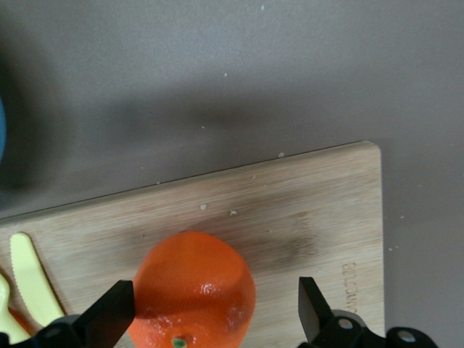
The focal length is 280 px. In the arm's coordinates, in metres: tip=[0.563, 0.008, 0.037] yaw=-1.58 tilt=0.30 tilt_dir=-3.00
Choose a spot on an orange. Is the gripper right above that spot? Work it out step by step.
Orange: pixel (196, 291)
Spot straight below the gripper: (216, 283)
Gap right in the image ≈ -0.010 m
Gap up in the image ≈ 0.015 m (measured in the arm's xy plane; from this camera angle, the point appears below the landing spot)
Image right, in the arm's axes = (cos(yaw), sin(yaw)) = (cos(-1.58), sin(-1.58)) = (-0.009, -1.000)
Image up, in the arm's axes = (-sin(yaw), cos(yaw)) = (1.000, -0.009)
Move = gap right × image right + gap up × image up = -0.010 × (-0.009, -1.000) + 0.015 × (1.000, -0.009) = (0.015, 0.010) m
Target = tip + move = (0.563, 0.008) + (0.015, 0.010) = (0.578, 0.018) m
Length of the move = √(0.015² + 0.010²) = 0.018 m
Lined up (within 0.02 m)? 0.018 < 0.02, so yes
